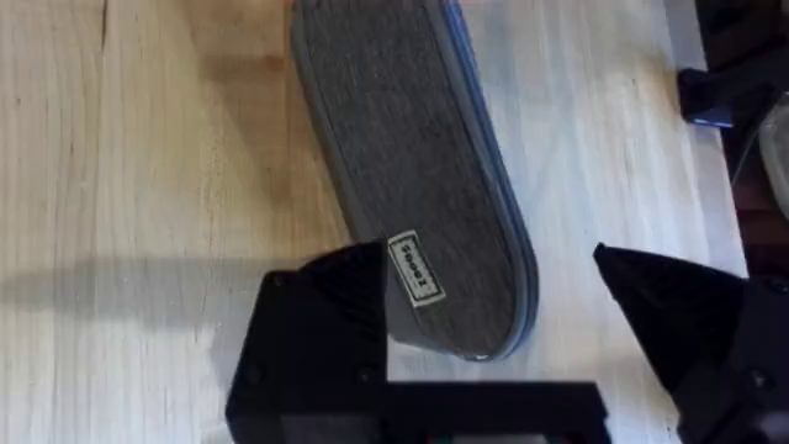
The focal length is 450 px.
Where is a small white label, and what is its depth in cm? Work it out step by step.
Position in the image: (416, 270)
Edge pixels: (398, 235), (431, 304)
Apparent size = √((431 - 398)² + (304 - 235)²) = 76 px
True size ≈ 3.8 cm
Depth = focal length · true size / apparent size = 450 · 3.8 / 76 = 22.5 cm
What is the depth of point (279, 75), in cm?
26.3
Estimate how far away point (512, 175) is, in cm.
30.3
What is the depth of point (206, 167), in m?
0.24
